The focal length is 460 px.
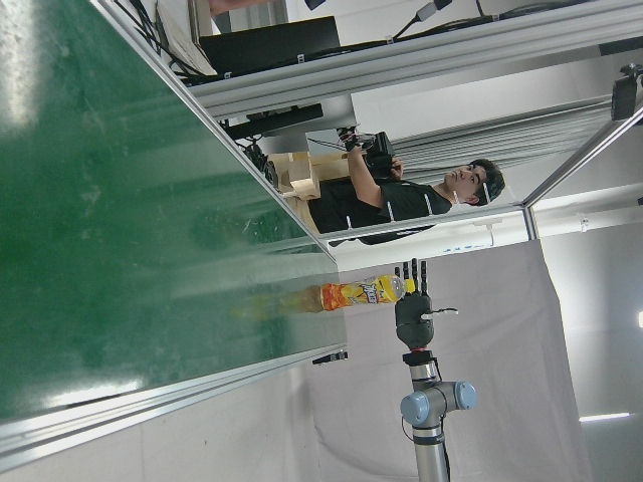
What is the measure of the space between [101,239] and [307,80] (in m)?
0.485

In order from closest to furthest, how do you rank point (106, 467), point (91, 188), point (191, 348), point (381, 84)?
point (91, 188)
point (191, 348)
point (106, 467)
point (381, 84)

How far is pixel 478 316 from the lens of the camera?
5.505ft

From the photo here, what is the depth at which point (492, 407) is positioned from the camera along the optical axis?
161.2cm

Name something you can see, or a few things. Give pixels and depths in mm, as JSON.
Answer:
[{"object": "person", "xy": [402, 201], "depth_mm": 2045}]

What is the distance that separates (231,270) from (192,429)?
0.432 meters

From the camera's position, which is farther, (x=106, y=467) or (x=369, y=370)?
(x=369, y=370)

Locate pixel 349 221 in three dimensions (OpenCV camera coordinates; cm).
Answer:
(11.8, -8.8, 210.4)

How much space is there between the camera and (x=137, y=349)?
0.282m

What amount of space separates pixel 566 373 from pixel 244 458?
117.6 cm

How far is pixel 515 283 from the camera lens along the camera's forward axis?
5.496 feet

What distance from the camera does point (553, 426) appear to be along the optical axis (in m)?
1.572

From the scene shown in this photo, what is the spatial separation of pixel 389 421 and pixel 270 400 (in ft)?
2.018

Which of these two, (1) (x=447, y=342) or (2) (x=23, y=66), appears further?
(1) (x=447, y=342)

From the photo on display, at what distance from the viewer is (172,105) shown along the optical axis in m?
0.397

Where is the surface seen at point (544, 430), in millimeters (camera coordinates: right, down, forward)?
(751, 645, 1573)

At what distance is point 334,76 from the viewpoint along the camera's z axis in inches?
26.44

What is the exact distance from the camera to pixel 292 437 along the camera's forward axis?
1.382 meters
